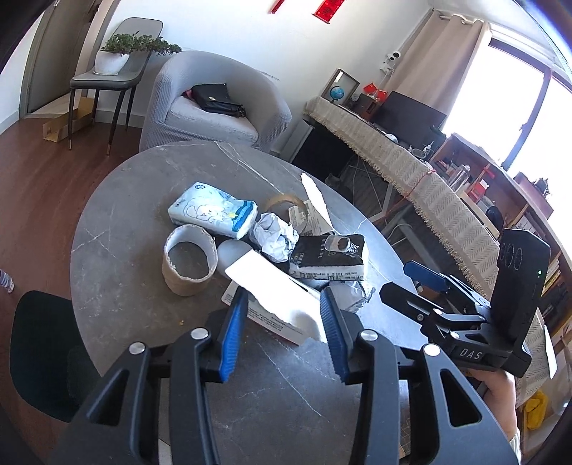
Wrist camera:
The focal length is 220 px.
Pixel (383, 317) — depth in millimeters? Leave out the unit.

242

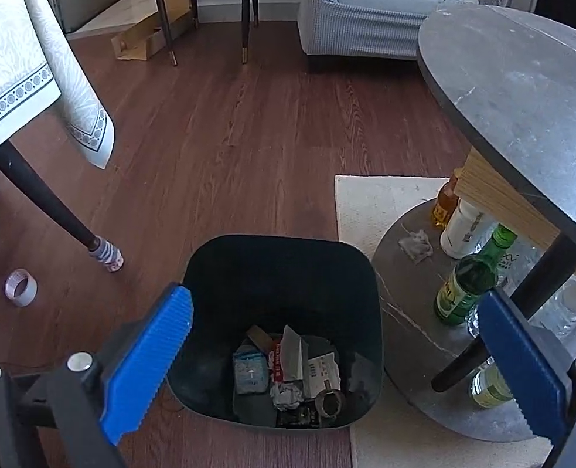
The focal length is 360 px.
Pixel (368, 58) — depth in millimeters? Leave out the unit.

1269

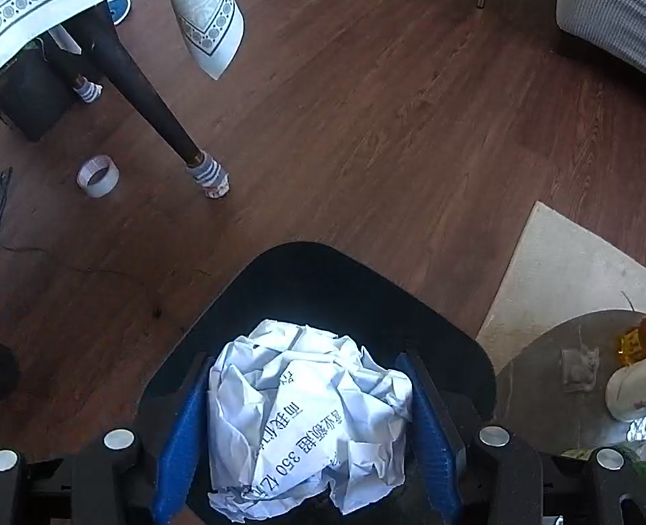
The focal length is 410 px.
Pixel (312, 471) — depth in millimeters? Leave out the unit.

80

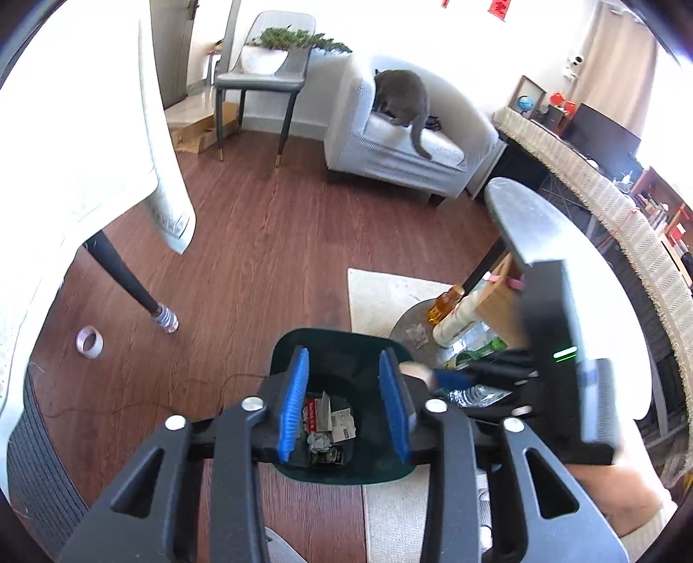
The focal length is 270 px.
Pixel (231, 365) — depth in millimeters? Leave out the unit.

583

